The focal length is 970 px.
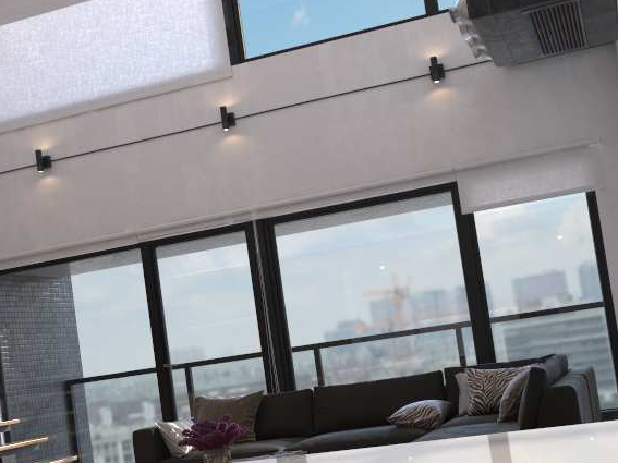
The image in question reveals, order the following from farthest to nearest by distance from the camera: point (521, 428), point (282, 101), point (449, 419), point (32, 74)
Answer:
point (32, 74), point (282, 101), point (449, 419), point (521, 428)

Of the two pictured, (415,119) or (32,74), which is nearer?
(415,119)

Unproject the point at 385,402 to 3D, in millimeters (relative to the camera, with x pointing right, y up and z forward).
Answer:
(531, -1191, 6663)

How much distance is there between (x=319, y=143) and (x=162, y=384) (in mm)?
2339

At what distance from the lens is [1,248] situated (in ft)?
27.6

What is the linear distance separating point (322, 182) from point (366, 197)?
379 millimetres

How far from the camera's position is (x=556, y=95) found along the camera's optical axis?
275 inches

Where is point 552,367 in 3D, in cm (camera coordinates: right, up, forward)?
(128, -72, 504)

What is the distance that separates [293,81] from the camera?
7.66 meters

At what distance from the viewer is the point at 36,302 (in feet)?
27.3

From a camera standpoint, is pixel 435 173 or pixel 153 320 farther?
pixel 153 320

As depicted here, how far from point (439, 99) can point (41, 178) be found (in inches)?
136

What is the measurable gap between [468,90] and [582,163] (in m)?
1.00

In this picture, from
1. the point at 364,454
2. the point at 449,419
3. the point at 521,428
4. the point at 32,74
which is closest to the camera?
the point at 364,454

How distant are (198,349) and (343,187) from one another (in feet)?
5.83

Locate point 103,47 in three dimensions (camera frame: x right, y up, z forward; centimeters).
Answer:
(-172, 153, 823)

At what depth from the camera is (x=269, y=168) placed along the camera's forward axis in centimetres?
767

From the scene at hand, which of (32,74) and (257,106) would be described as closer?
(257,106)

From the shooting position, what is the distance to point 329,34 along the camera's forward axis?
767cm

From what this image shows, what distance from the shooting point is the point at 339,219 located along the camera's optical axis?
296 inches

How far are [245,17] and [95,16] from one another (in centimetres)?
134

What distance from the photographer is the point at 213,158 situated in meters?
7.83

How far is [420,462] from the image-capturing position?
1.37 meters
